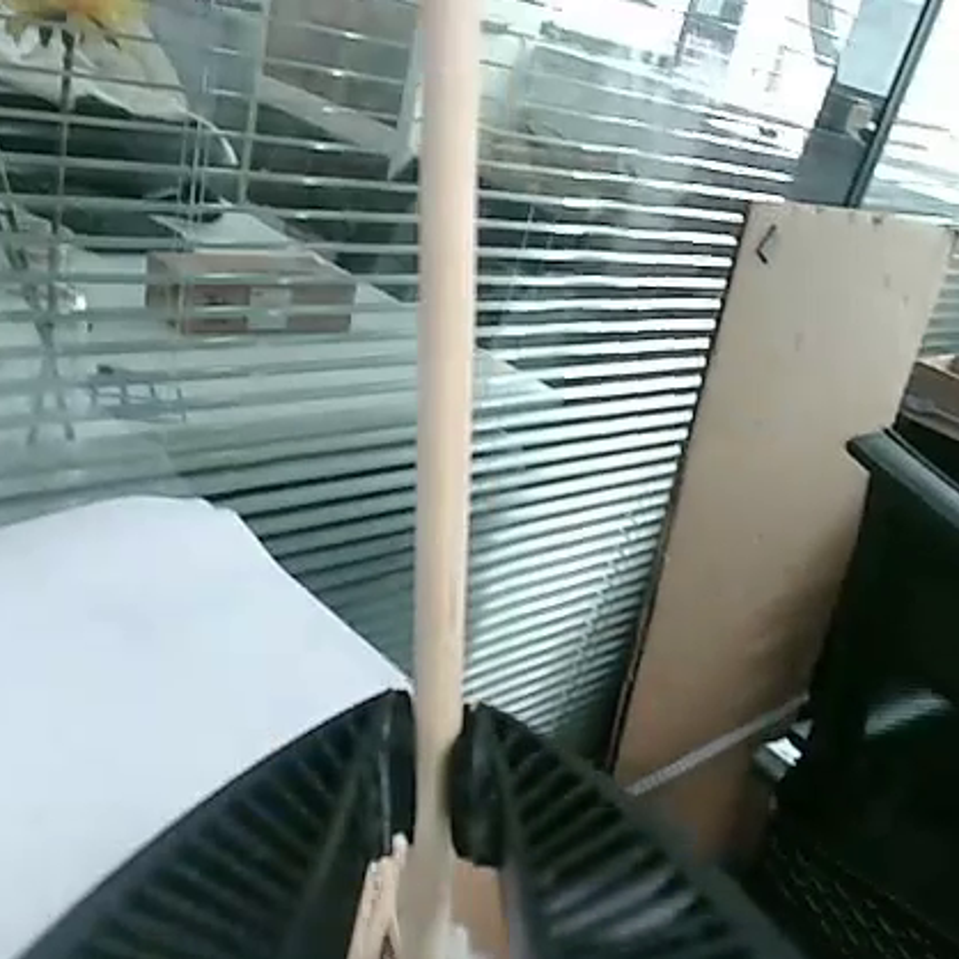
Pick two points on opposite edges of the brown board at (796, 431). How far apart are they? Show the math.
Physical size ~ 66.6 cm
Edges: (717, 734), (854, 211)
Size in the image = sqrt((854 - 717)**2 + (734 - 211)**2) = 541 px
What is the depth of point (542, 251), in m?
0.910
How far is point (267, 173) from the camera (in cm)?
69.9
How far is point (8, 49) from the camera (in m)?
0.559
